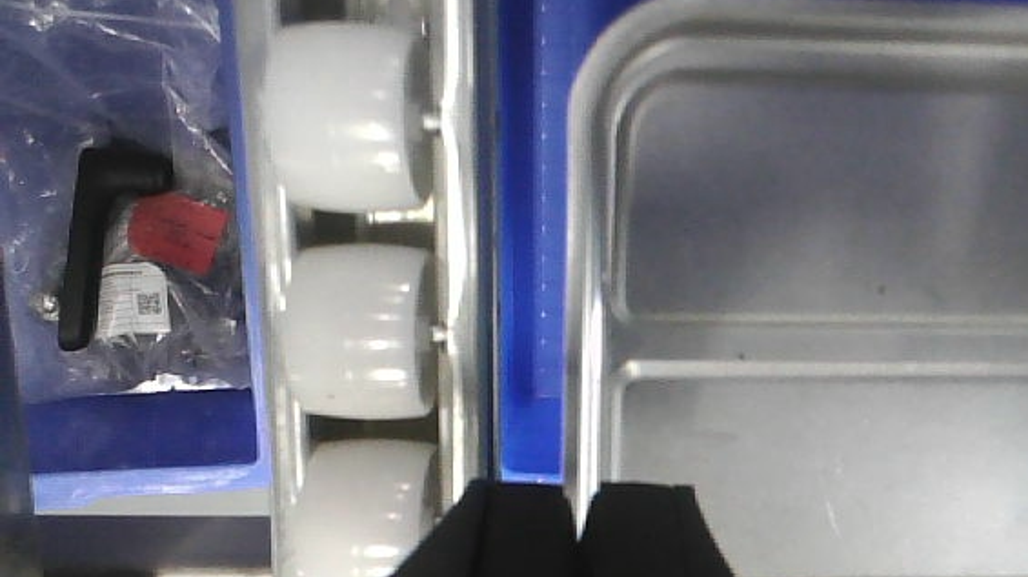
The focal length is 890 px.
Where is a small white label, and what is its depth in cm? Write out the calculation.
Position in the image: (135, 293)
Edges: (127, 265), (133, 334)
Span in pixels = √((133 − 127)² + (334 − 265)²) = 69 px
Real span ≈ 4.8 cm
Distance = focal length × real span / span in pixels = 890 × 4.8 / 69 = 61.9 cm
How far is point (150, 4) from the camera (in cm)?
56.4
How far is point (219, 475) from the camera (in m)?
0.568
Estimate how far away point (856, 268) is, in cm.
13.7
